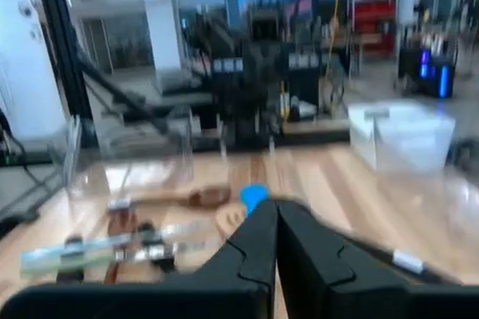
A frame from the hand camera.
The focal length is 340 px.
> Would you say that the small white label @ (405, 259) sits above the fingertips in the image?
no
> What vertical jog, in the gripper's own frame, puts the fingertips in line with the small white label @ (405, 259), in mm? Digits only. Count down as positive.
173
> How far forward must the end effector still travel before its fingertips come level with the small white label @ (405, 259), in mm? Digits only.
202
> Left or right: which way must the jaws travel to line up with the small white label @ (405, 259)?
right
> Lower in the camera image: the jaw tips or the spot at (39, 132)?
the jaw tips
